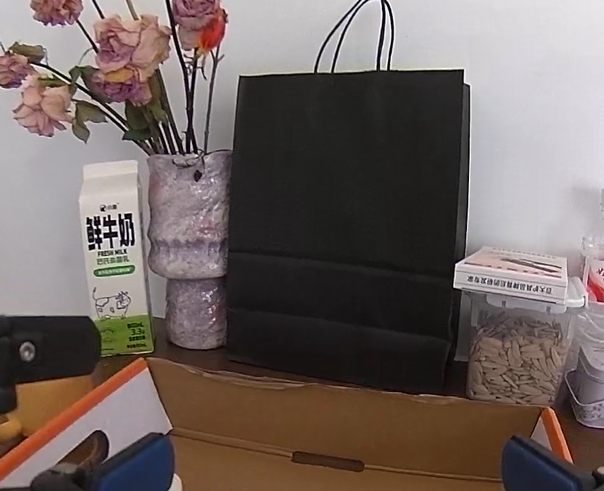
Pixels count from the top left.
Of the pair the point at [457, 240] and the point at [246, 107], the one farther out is the point at [246, 107].
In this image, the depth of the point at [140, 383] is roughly 15 inches.
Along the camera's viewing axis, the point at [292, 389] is 15 inches out.
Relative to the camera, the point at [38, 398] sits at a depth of 15 inches.
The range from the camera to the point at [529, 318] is 18 inches.
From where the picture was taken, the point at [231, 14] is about 25 inches away.
